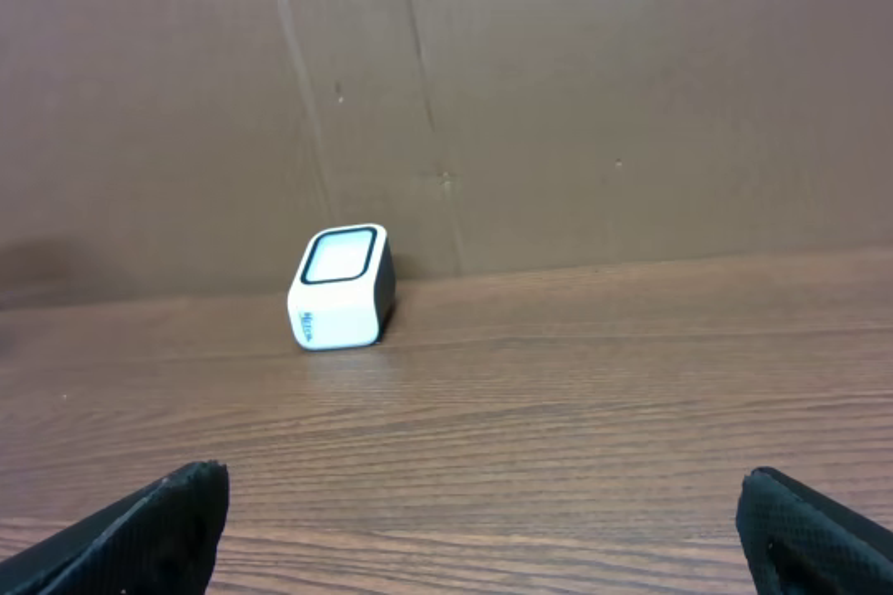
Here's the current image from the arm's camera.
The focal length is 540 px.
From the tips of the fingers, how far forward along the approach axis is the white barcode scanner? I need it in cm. ~38.9 cm
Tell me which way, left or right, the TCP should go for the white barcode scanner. left
